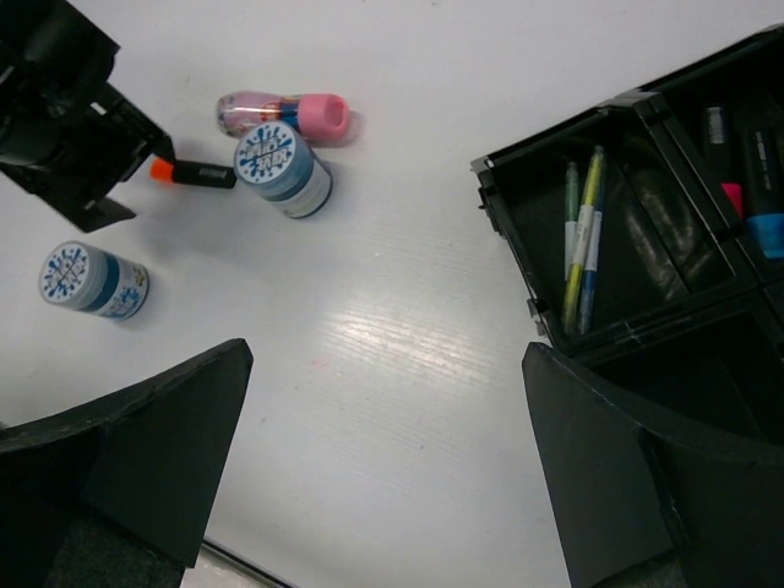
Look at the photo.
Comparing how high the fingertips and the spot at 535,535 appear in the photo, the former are higher.
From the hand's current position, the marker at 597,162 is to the right.
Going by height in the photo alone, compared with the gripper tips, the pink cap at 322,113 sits higher.
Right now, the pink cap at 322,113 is 35 centimetres from the gripper tips.
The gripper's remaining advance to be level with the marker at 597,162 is 24 centimetres.
